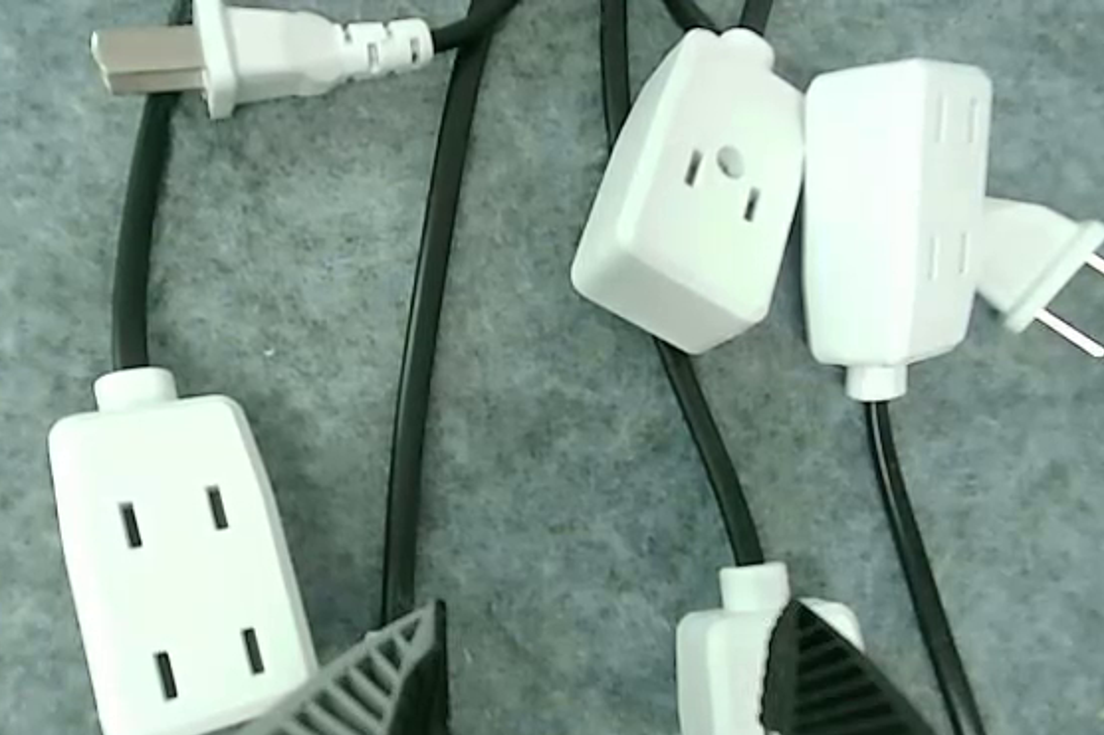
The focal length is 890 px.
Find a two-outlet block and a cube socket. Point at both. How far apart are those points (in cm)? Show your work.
Two-outlet block: pixel (175, 565), depth ≈ 12.9 cm
Cube socket: pixel (700, 189), depth ≈ 14.8 cm
Difference in the image plane ≈ 9.9 cm
Depth difference = 14.8 − 12.9 = 1.9 cm
Straight-line distance = √(difference in the image plane² + depth difference²) = √(9.9² + 1.9²) = 10.1 cm
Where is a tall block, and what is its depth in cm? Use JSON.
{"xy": [898, 189], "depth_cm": 15.1}
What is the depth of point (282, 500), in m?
0.157
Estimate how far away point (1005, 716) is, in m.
0.178
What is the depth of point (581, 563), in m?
0.165
